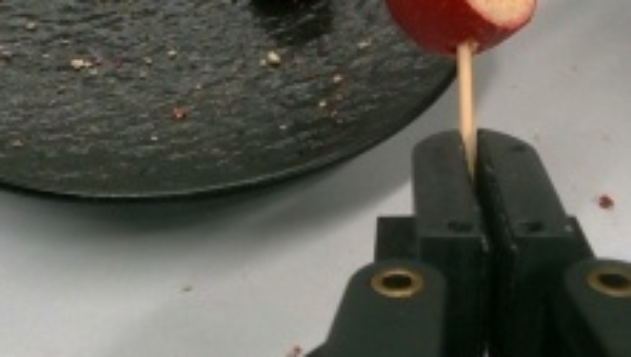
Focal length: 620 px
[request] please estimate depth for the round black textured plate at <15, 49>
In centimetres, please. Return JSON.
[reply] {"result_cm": 21.3}
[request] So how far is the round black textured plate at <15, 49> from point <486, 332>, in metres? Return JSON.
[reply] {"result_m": 0.188}
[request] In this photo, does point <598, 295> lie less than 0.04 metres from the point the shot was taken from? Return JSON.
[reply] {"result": false}
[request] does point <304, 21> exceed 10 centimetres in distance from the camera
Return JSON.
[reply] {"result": true}
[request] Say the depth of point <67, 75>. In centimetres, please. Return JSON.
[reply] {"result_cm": 20.8}
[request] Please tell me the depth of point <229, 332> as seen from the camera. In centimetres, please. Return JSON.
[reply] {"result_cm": 16.5}
